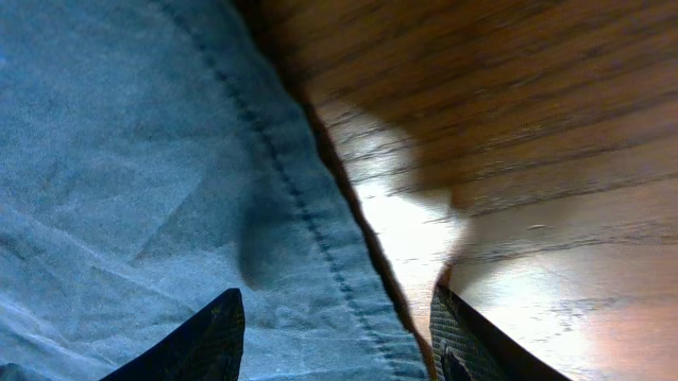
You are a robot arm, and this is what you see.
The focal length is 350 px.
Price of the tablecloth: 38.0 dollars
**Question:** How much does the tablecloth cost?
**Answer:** 38.0 dollars

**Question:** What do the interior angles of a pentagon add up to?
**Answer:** The interior angles of a pentagon add up to 540 degrees.

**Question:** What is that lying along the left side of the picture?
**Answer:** It's a piece of blue cloth with a stitched edge.

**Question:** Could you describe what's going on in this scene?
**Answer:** A wrinkled blue cloth with a line of stitching near its edge lies on a brown surface with visible wood grain. Two dark, ridged gripper fingers reach in from the bottom, and shadows and a bright patch of light fall across the scene.

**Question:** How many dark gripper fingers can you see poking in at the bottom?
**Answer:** Two

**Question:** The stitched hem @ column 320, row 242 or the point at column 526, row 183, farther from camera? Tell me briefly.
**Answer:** I'd go with the stitched hem @ column 320, row 242.

